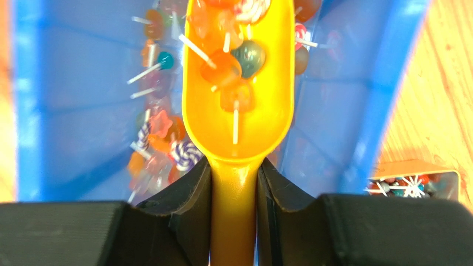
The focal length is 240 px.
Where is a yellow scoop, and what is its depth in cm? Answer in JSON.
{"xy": [235, 160], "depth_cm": 10.7}
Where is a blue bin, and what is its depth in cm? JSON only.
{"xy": [79, 38], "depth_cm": 12.8}
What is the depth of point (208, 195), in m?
0.112
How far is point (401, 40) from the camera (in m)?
0.088
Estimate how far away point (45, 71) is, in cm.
11.4
